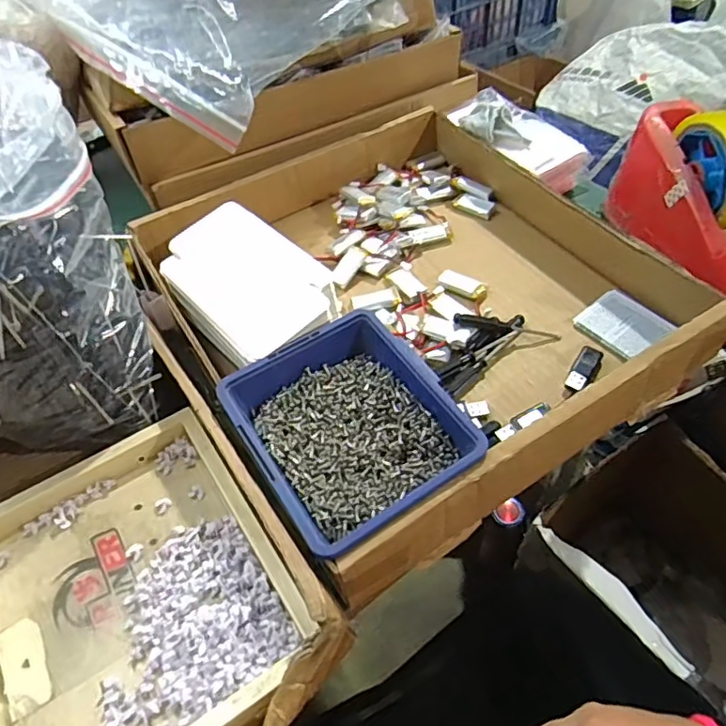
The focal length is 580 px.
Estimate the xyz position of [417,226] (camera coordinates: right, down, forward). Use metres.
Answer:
(0.054, -0.133, 0.558)

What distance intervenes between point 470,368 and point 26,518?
1.057 feet

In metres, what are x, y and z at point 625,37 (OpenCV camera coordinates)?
(0.563, -0.696, 1.202)

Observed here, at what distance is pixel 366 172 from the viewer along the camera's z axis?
2.018ft

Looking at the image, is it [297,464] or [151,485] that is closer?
[297,464]

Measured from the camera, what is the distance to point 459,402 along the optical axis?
0.43 meters

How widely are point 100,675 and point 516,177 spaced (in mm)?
503

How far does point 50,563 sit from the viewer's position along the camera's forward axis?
37.2 cm

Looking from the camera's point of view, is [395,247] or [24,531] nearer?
[24,531]

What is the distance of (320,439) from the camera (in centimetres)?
38.3

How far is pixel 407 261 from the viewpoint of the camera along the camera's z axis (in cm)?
54.0

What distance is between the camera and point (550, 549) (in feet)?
2.43

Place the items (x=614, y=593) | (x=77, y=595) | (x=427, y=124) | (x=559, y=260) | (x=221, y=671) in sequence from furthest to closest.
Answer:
1. (x=614, y=593)
2. (x=427, y=124)
3. (x=559, y=260)
4. (x=77, y=595)
5. (x=221, y=671)

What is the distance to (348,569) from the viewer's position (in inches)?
12.28

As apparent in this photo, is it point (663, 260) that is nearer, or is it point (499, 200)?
point (663, 260)

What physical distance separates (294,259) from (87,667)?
11.74 inches

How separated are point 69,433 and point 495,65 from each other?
5.384ft

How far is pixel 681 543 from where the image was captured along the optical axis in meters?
0.95

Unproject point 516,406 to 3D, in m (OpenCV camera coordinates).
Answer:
(0.114, 0.032, 0.424)

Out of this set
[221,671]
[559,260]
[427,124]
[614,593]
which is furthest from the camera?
[614,593]

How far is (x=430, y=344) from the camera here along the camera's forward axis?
46.3 centimetres

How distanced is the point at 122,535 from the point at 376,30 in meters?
0.49

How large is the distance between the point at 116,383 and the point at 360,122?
0.38 meters
